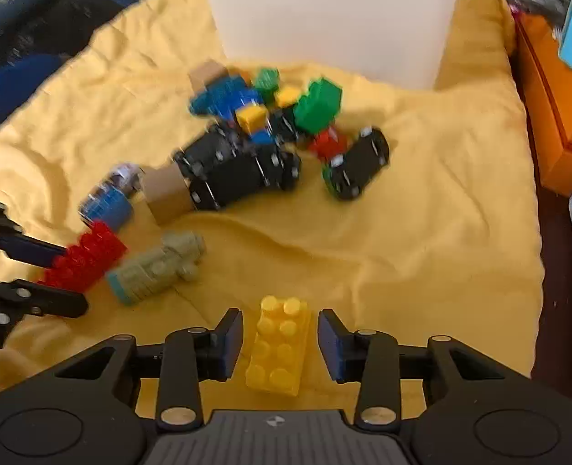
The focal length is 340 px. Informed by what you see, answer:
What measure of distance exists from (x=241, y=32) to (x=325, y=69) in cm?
9.8

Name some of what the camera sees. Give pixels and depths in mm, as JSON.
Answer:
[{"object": "white bin", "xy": [330, 22], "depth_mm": 263}, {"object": "yellow brick", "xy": [278, 346], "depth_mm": 157}, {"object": "yellow cloth", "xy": [444, 250], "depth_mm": 192}]

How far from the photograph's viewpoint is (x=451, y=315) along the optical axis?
0.558 ft

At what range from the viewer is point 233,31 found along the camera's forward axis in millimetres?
313

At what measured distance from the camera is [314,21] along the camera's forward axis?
268 mm

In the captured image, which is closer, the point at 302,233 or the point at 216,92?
the point at 302,233

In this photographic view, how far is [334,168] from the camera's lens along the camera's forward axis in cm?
21.6

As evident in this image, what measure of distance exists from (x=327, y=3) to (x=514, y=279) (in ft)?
0.850

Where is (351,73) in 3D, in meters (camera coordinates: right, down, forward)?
(0.064, -0.155, 0.302)

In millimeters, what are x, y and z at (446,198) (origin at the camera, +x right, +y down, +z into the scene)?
(110, -24, 215)

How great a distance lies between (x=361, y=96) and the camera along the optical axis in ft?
0.929

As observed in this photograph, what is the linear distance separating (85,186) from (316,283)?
0.216 meters

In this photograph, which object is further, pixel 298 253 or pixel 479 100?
pixel 479 100

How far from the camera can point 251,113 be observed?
254 millimetres

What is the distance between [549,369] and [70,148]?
44.1 cm

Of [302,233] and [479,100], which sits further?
[479,100]

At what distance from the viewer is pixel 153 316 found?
0.187m

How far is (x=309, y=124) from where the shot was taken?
0.235 m
